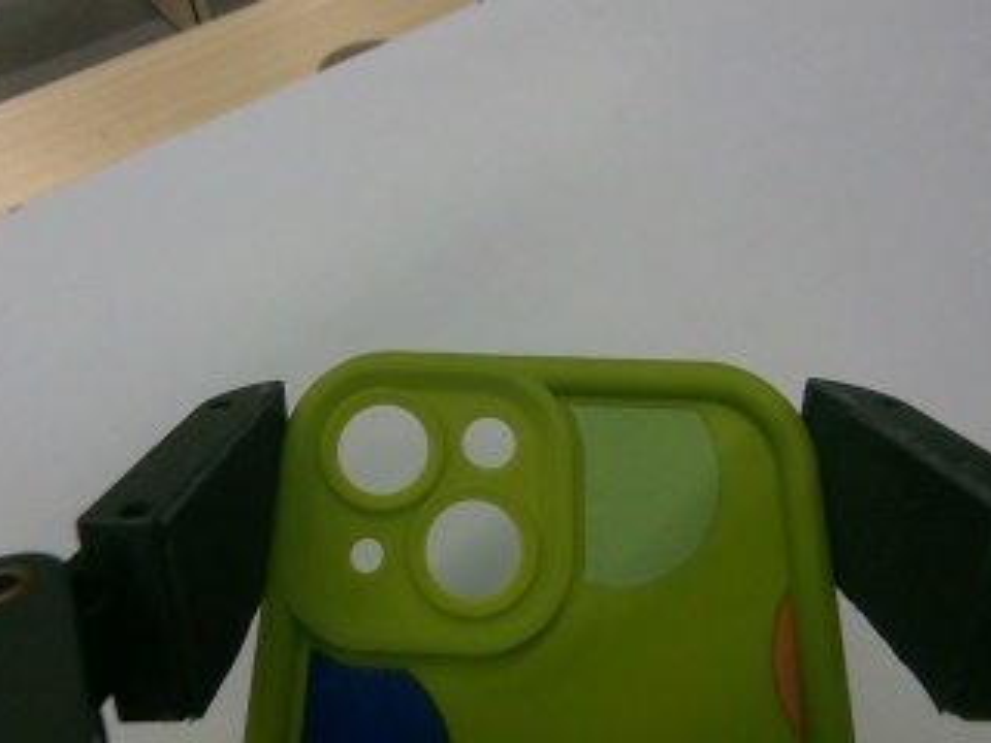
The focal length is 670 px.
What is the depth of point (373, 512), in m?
0.087
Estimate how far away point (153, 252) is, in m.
0.214
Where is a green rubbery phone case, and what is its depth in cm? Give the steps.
Pixel: (552, 574)
Edges: (274, 547), (825, 547)
Size in pixels = 825 - 274 = 551 px
Physical size ≈ 6.9 cm
Distance from the camera = focal length * physical size / size in pixels = 670 * 6.9 / 551 = 8.4 cm
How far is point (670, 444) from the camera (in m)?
0.089
